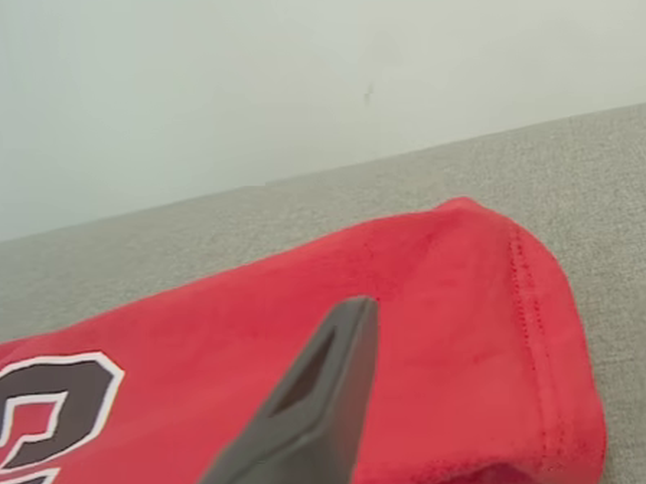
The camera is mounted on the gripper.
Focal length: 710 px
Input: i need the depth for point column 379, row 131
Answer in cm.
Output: 62.8 centimetres
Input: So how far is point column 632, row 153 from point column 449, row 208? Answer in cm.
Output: 14.9 centimetres
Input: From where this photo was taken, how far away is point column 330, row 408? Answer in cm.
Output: 9.2 centimetres
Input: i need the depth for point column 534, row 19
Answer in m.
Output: 0.552 metres
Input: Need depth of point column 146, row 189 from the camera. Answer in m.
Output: 0.709 metres
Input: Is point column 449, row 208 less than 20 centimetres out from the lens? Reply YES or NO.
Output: NO
